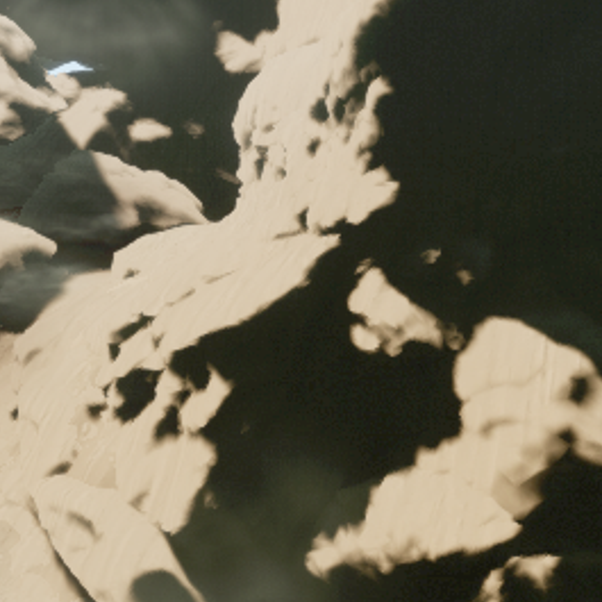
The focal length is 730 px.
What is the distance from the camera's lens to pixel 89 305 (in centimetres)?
5880

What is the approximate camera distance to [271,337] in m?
40.1

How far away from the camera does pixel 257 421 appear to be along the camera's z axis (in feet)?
128

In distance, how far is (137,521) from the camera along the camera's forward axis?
1663 inches

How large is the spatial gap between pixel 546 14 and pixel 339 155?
1471 cm

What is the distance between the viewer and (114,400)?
4773 cm

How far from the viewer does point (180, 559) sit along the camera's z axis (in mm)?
41594

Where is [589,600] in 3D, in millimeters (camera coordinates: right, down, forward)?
(12683, 12680, 36005)

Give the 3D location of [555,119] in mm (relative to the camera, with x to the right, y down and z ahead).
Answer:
(14525, -10567, 40767)

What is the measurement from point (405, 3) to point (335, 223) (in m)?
12.9

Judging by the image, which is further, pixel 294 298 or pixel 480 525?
pixel 294 298

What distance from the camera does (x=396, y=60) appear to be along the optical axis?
127 ft

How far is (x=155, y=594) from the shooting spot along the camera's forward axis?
133 ft

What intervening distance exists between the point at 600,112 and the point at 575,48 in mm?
4921

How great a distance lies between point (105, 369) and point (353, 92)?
25.0 metres

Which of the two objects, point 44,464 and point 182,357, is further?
point 44,464

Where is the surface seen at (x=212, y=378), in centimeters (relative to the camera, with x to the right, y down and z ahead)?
(-469, 365, 3949)

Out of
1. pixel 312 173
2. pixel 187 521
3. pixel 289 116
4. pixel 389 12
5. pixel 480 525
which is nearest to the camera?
pixel 480 525

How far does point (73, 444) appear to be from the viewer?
4800cm

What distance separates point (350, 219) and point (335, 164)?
6.04m

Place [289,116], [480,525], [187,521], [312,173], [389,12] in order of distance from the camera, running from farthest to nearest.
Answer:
[289,116] > [312,173] > [187,521] > [389,12] > [480,525]

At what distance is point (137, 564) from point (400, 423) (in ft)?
50.0

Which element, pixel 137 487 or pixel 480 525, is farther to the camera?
pixel 137 487
